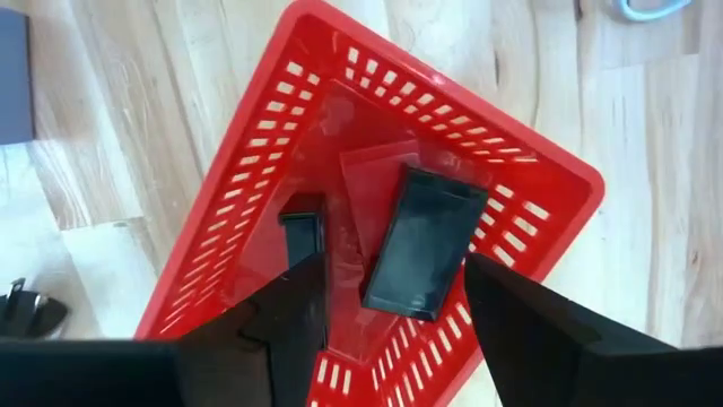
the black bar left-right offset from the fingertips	right: 1.4 centimeters
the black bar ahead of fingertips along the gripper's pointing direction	3.6 centimeters
